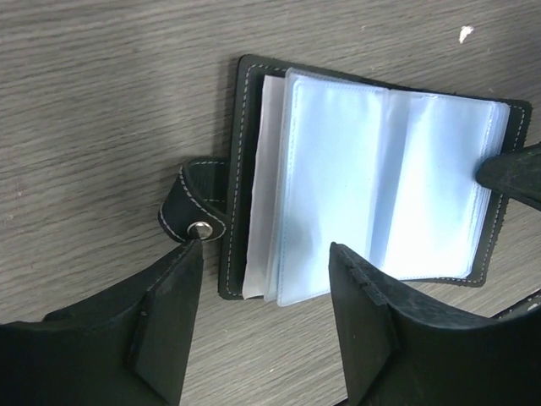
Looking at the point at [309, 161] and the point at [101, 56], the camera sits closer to the point at [101, 56].
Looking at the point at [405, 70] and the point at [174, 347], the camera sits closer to the point at [174, 347].
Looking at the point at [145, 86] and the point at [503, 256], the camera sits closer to the point at [145, 86].
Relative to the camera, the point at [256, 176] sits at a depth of 153 mm.
